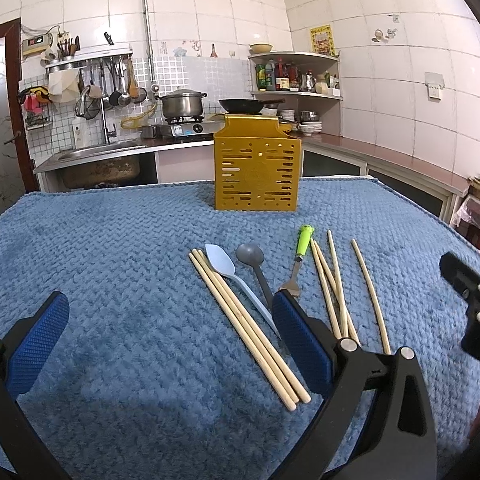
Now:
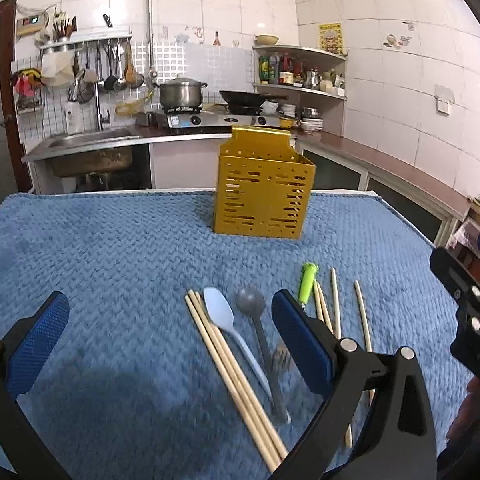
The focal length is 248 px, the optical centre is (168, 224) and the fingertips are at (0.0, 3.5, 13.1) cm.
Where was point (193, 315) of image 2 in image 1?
[196, 266]
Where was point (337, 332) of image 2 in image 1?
[337, 278]
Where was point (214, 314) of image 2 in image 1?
[216, 265]
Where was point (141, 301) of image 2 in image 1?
[148, 260]
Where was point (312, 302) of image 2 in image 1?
[309, 255]
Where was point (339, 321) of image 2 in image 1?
[339, 269]
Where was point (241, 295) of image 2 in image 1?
[241, 248]
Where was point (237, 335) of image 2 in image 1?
[239, 280]
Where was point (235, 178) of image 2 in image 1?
[229, 156]
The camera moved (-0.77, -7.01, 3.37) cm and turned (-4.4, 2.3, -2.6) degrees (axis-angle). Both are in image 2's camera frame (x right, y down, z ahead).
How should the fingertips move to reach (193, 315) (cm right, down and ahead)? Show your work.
In image 1: (196, 266)
Lens distortion: small
Without the rotation = (196, 266) rotated by (4.4, -2.3, 2.6) degrees = (184, 247)
Disparity in y = 247 - 315 = -68 px
Pixels from centre = 247 - 224 = 23 px
Depth = (focal length * move down - pixels from centre * move ahead) / disparity = (248 * (-7.01) - 23 * 3.37) / (-68) = (-1738.48 - 77.51) / (-68) = -1815.99 / (-68) = 26.7 cm
Right of the camera: about 2.9 cm
Down from the camera: about 10.4 cm
From the fingertips = (right, down, depth) - fingertips = (2.9, 10.4, 26.7) - (0.0, 3.5, 13.1) = (2.9, 6.9, 13.6) cm
Would the fingertips close on that exact spot? no
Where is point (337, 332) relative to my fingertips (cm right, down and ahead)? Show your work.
In image 1: (337, 278)
Lens distortion: too large to triangulate
Estimated depth: about 20.8 cm
Right of the camera: about 18.8 cm
Down from the camera: about 12.1 cm
From the fingertips = (right, down, depth) - fingertips = (18.8, 12.1, 20.8) - (0.0, 3.5, 13.1) = (18.8, 8.6, 7.7) cm
Would the fingertips close on that exact spot? no
